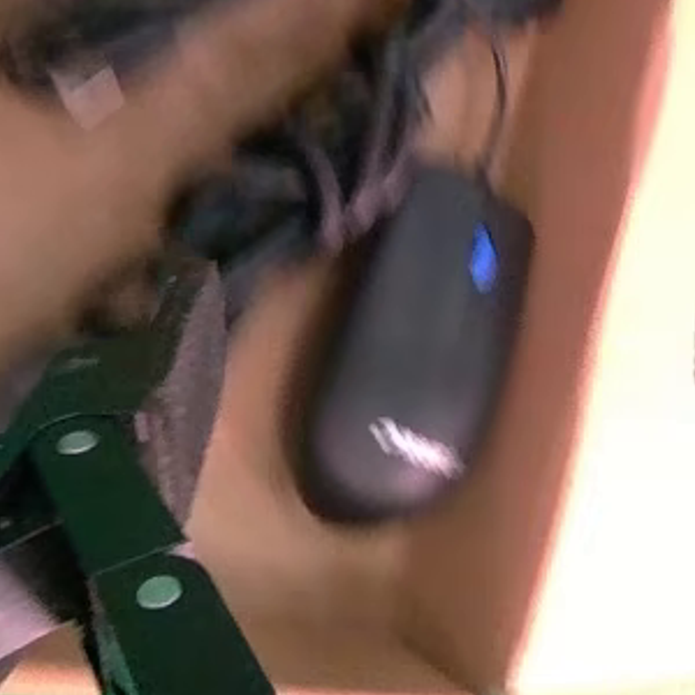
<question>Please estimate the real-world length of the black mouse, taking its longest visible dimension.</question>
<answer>10.9 centimetres.</answer>
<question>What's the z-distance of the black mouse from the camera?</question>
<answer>29.2 centimetres.</answer>
